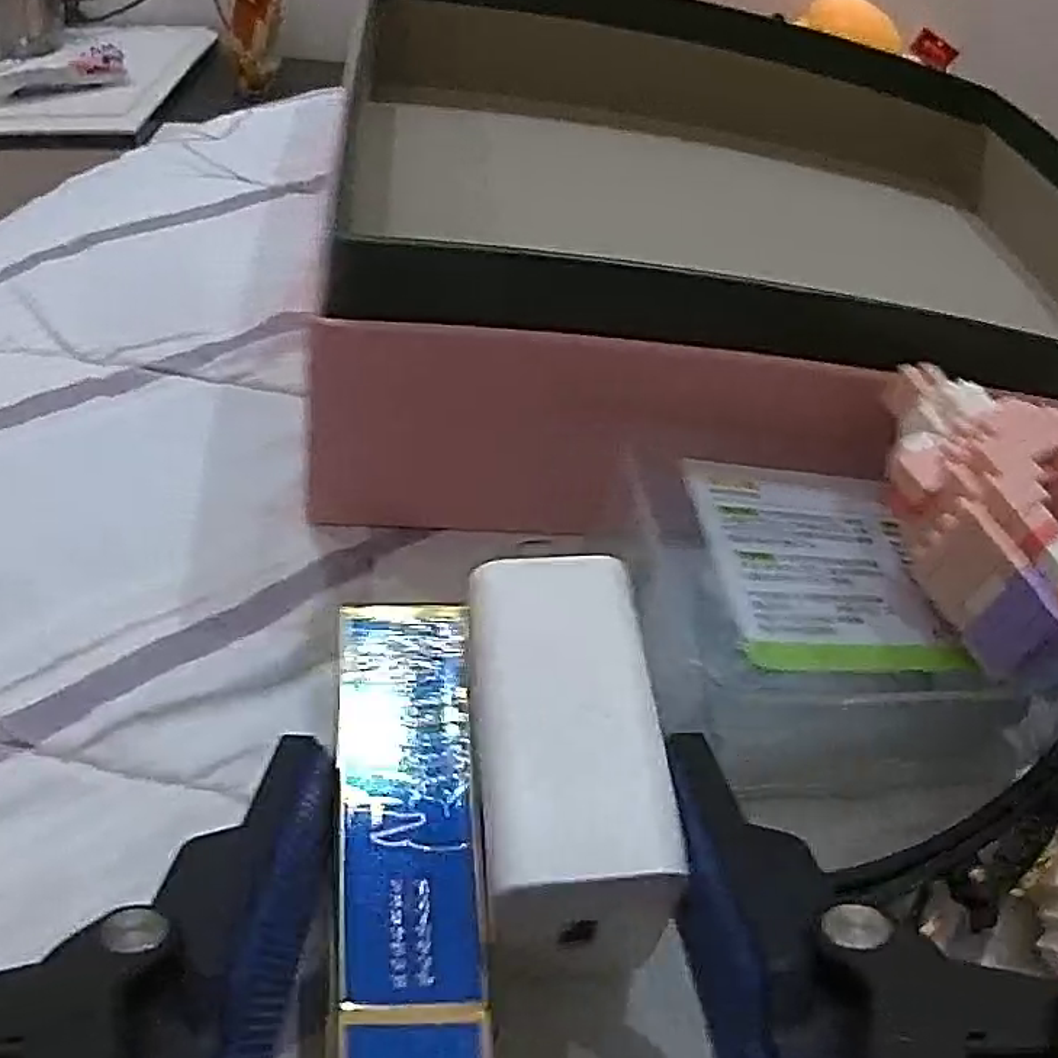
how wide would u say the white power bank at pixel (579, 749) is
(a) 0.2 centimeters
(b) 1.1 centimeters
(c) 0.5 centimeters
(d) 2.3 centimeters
(d)

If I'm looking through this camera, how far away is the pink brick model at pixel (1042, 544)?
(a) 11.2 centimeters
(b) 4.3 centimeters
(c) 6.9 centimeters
(a)

